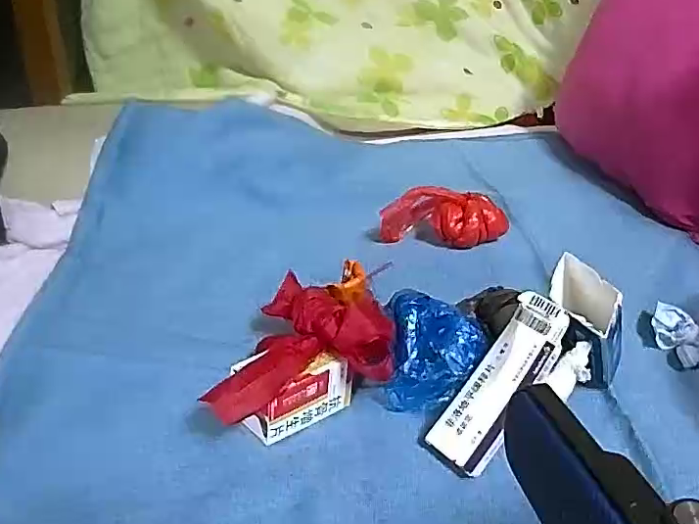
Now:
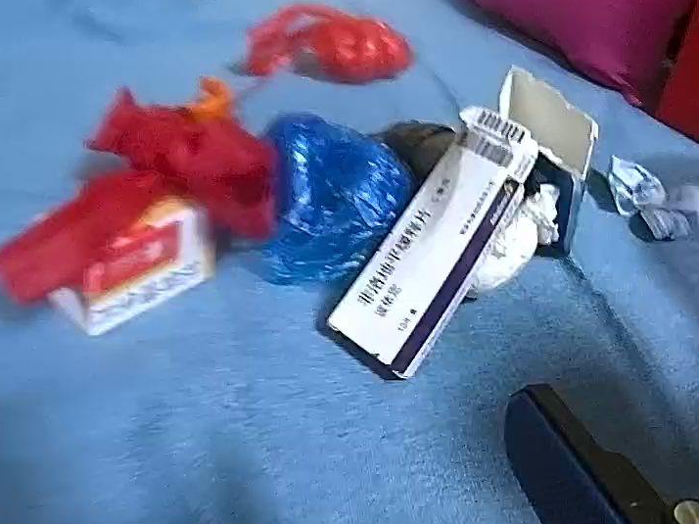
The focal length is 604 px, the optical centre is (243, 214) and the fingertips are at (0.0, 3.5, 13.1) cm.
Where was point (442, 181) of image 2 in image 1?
[504, 345]
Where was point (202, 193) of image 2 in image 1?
[344, 351]
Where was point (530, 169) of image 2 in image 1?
[564, 334]
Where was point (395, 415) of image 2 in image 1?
[463, 502]
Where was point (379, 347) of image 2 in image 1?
[456, 455]
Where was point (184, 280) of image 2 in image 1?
[331, 408]
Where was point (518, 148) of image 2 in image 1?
[554, 321]
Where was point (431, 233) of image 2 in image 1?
[494, 380]
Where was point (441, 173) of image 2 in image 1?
[503, 339]
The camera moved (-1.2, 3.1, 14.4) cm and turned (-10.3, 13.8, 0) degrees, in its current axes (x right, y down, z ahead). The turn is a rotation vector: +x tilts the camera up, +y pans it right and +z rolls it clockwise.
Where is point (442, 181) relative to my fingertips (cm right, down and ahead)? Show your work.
In image 1: (504, 345)
Lens distortion: too large to triangulate
Depth ≈ 27.5 cm
Right of the camera ≈ 9.5 cm
Down from the camera ≈ -1.5 cm
From the fingertips = (right, down, depth) − fingertips = (9.5, -1.5, 27.5) − (0.0, 3.5, 13.1) = (9.5, -5.0, 14.4) cm
Between the fingers? no
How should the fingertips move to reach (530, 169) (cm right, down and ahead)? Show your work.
In image 1: (564, 334)
Lens distortion: too large to triangulate
Depth ≈ 26.3 cm
Right of the camera ≈ 13.6 cm
Down from the camera ≈ -2.1 cm
From the fingertips = (right, down, depth) − fingertips = (13.6, -2.1, 26.3) − (0.0, 3.5, 13.1) = (13.6, -5.6, 13.2) cm
Between the fingers? no
